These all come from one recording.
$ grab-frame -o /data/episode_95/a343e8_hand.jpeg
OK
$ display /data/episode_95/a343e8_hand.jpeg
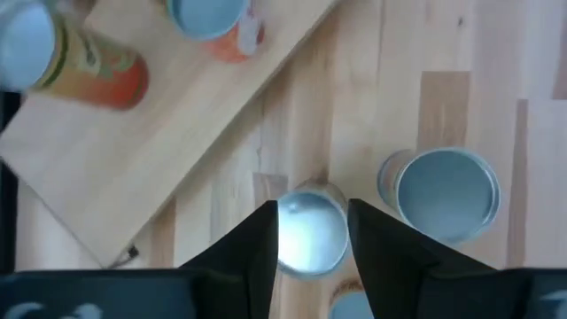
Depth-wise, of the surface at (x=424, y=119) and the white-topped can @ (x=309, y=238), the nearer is the white-topped can @ (x=309, y=238).
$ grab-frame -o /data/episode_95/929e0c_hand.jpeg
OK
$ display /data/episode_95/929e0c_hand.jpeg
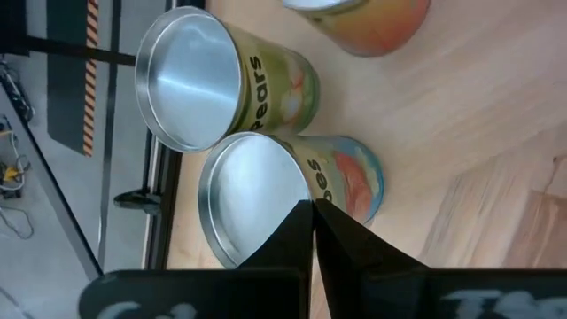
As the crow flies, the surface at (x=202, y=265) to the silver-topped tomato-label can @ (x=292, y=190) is 28.0 cm.
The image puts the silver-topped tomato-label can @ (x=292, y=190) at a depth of 12.3 cm.
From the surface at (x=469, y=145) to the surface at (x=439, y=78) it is 4.5 cm.
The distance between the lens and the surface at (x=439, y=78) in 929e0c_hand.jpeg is 17.6 cm.
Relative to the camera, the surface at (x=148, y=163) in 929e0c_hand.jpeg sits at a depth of 34.6 cm.
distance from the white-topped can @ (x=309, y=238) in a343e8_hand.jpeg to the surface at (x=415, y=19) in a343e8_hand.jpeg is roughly 24.6 cm
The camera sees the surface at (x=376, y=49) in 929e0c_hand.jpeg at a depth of 17.1 cm.
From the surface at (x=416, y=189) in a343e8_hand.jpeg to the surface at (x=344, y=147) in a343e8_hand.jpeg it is 11.0 cm.
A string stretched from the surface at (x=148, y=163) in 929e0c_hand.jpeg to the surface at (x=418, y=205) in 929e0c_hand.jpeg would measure 29.9 cm.
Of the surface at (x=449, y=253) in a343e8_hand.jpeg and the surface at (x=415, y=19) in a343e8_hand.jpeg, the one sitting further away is the surface at (x=415, y=19) in a343e8_hand.jpeg.
